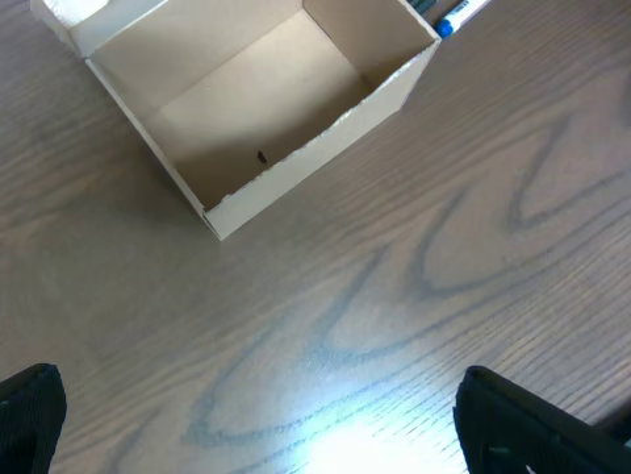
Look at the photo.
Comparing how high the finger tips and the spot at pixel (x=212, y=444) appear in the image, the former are higher.
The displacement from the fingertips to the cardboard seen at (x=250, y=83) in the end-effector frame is 0.005 m to the left, 0.028 m up and 0.330 m forward.
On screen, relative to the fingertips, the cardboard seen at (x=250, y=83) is higher.
